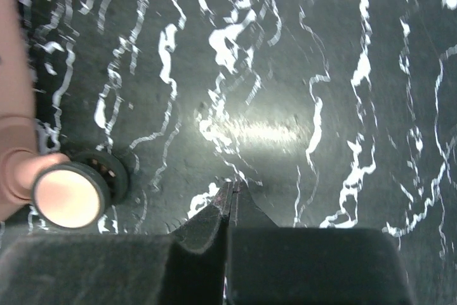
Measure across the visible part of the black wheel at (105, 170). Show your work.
Actual size ≈ 4.8 cm
Endpoints: (87, 151), (126, 192)
Apparent size = √((126 - 87)² + (192 - 151)²) = 57 px
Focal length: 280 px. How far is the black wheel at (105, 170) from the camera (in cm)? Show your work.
Distance from the camera = focal length · actual size / apparent size = 280 · 4.8 / 57 = 23.6 cm
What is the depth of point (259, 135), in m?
0.250
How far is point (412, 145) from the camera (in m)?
0.246
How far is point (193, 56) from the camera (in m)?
0.250
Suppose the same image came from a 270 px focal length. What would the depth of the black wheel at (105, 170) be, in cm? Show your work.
Distance from the camera = focal length · actual size / apparent size = 270 · 4.8 / 57 = 22.7 cm
